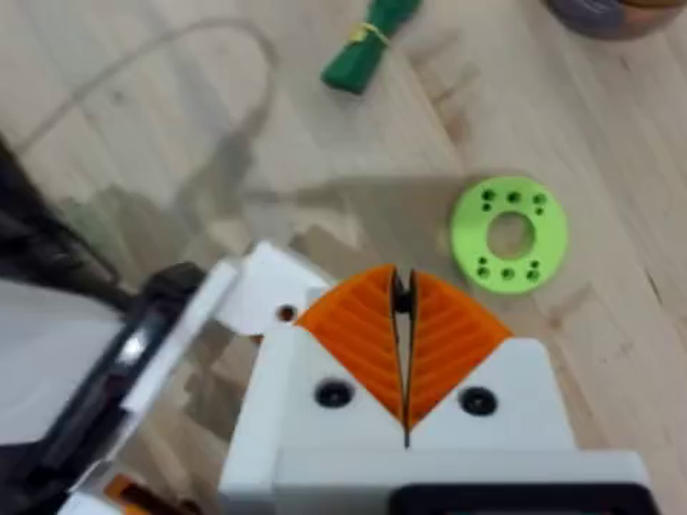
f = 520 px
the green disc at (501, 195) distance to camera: 38.6cm.
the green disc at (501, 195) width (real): 8.8cm.
